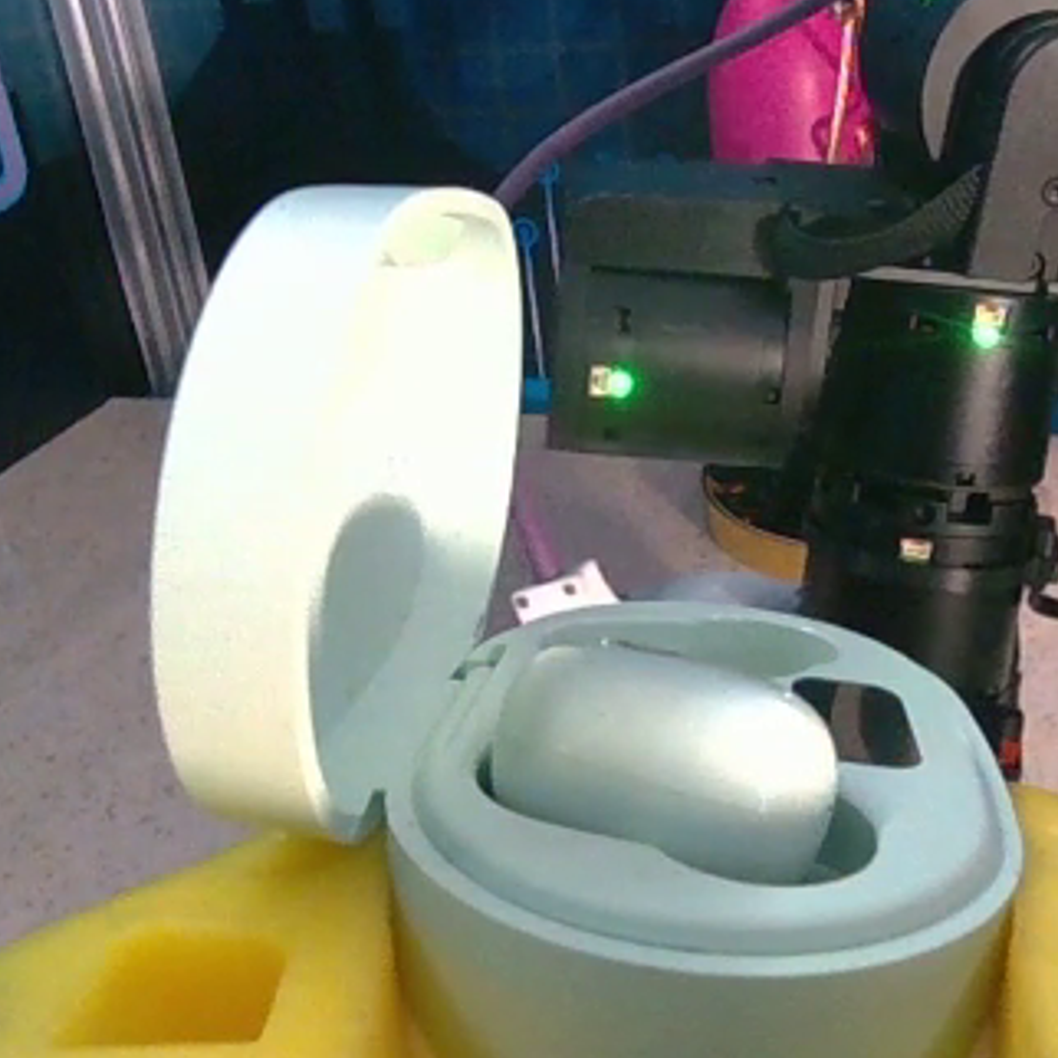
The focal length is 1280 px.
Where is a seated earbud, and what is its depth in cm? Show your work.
Location: (678, 757)
Opposite edges: (504, 709), (832, 803)
Size in pixels = sqrt((832 - 504)^2 + (803 - 709)^2) = 341 px
True size ≈ 2.1 cm
Depth = focal length * true size / size in pixels = 1280 * 2.1 / 341 = 7.9 cm
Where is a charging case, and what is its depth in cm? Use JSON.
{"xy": [671, 1023], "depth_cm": 6.8}
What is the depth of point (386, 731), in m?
0.087
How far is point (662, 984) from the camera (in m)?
0.067
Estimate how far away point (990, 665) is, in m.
0.317
